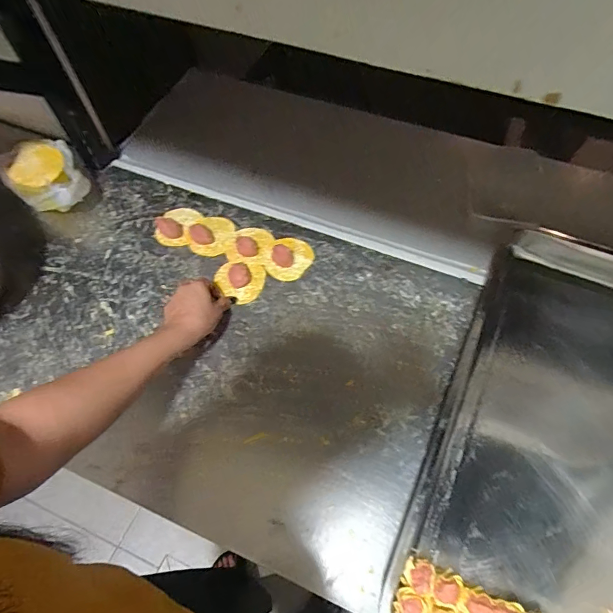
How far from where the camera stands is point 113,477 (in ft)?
1.68

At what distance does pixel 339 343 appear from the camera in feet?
1.93

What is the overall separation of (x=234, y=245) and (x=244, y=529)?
41.9 centimetres

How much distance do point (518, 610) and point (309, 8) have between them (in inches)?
32.06

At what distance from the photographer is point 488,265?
648 mm

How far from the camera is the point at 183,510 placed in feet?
1.60

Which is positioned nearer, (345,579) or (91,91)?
(345,579)

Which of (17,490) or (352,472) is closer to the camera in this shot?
(17,490)

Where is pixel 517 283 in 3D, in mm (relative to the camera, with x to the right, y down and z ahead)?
(339, -35, 647)

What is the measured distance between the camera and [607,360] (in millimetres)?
648

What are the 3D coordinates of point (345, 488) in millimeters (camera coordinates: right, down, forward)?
(49, 226, 487)

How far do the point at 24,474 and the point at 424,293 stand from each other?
53.6 cm

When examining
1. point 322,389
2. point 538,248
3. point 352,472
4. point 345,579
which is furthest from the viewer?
point 538,248

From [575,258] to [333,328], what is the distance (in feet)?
1.27

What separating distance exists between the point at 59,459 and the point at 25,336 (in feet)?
1.04

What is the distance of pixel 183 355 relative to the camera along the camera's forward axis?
1.935 feet

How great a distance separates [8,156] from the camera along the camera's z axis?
2.299 ft

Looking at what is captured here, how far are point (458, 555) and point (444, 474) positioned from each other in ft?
0.29

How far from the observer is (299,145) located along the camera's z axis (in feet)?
2.58

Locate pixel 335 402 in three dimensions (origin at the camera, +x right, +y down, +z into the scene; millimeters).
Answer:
(40, 131, 543)

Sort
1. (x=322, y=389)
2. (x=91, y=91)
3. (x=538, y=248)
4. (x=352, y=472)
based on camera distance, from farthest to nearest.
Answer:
1. (x=91, y=91)
2. (x=538, y=248)
3. (x=322, y=389)
4. (x=352, y=472)

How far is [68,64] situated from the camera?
798mm

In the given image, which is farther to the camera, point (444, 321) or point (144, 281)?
point (144, 281)
